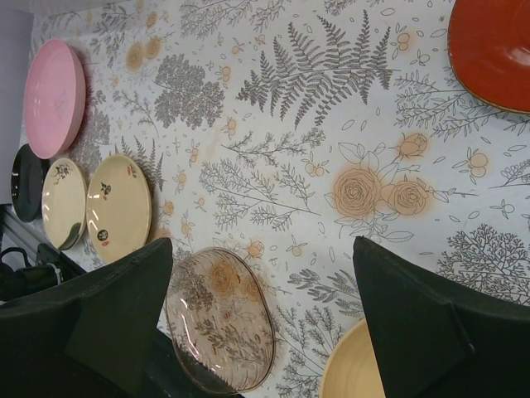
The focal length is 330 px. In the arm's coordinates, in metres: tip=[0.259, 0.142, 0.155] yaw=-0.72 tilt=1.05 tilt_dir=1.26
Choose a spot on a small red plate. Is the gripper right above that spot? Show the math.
Small red plate: at (489, 29)
Where the gripper would land: (363, 232)
Gap right in the image ≈ 0.089 m
Gap up in the image ≈ 0.132 m
Image right, in the arm's axes = (cos(yaw), sin(yaw)) = (cos(-0.72), sin(-0.72)) = (0.752, -0.659)
Image up, in the arm's axes = (-sin(yaw), cos(yaw)) = (0.659, 0.752)
Move = gap right · image right + gap up · image up = 0.089 · (0.752, -0.659) + 0.132 · (0.659, 0.752) = (0.154, 0.041) m
New position = tip + move = (0.259, 0.142) + (0.154, 0.041) = (0.413, 0.183) m
Distance to move = √(0.154² + 0.041²) = 0.159 m
Lined up (within 0.02 m)? 0.159 ≥ 0.02, so no
